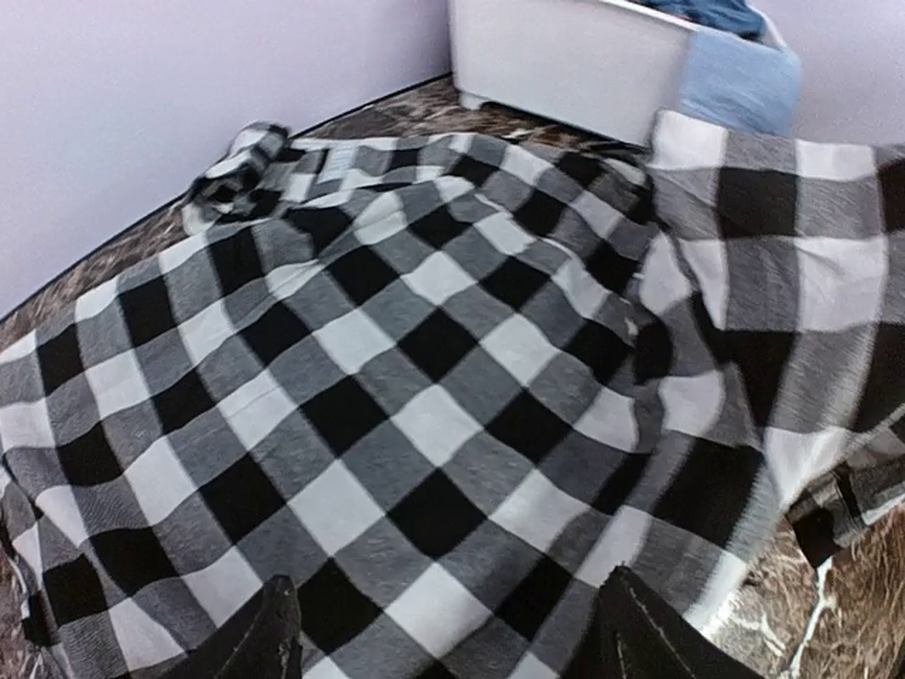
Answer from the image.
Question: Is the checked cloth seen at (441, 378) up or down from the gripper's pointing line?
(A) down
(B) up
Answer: (A)

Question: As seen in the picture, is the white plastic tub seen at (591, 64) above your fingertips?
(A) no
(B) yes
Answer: (B)

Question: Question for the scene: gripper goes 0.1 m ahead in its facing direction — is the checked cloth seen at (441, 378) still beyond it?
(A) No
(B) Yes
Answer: (B)

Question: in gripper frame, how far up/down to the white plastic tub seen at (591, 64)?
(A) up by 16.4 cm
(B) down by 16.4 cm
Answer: (A)

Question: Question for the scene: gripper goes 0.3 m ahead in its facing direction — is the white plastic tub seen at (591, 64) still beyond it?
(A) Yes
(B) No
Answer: (A)

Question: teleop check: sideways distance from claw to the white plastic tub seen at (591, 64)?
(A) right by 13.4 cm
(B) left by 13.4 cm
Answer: (A)

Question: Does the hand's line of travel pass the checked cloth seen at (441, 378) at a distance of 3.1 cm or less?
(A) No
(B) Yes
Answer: (A)

